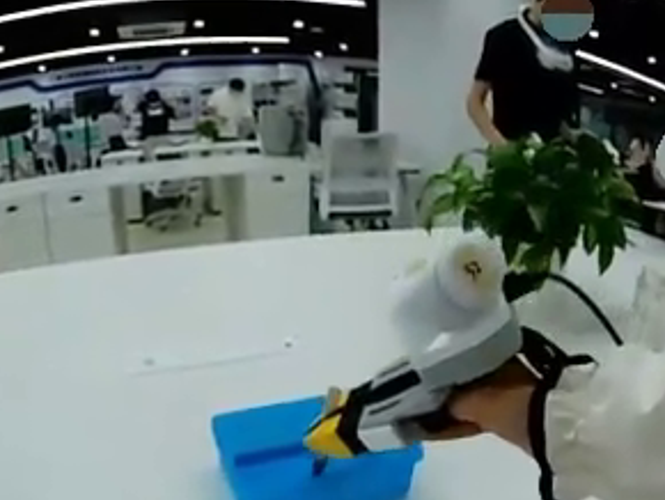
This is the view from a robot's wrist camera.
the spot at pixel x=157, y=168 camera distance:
304.7 cm
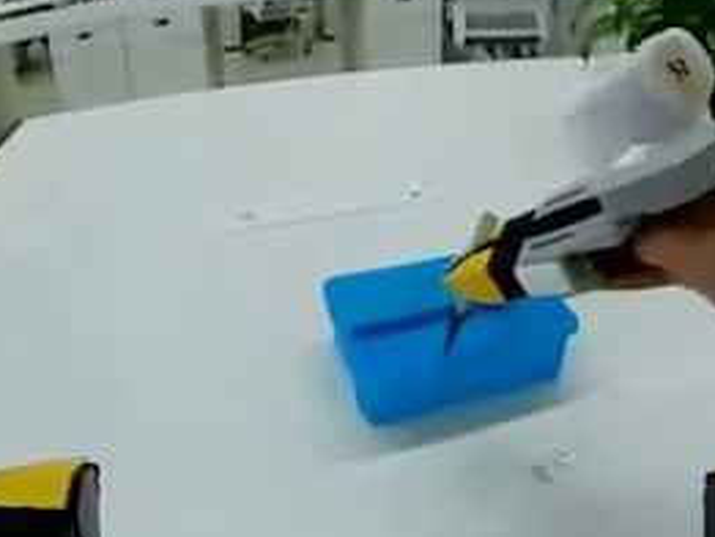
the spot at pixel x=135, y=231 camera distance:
64.1 cm
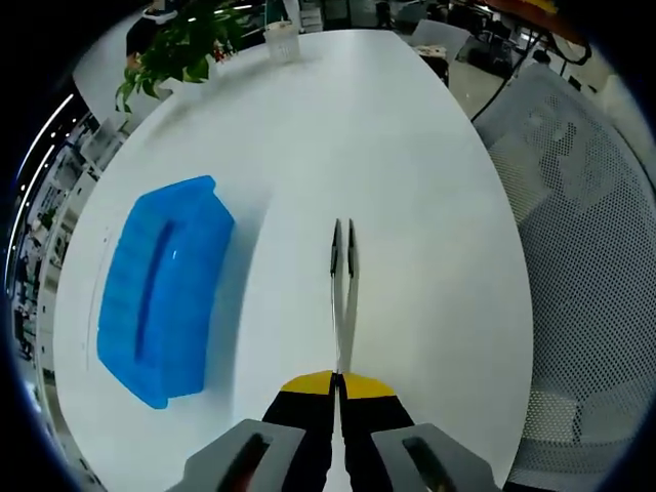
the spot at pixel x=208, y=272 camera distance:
14.1 cm
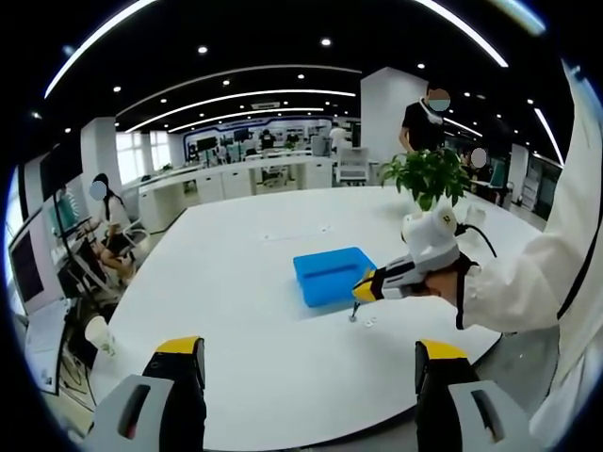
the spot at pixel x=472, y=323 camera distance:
20.0 cm
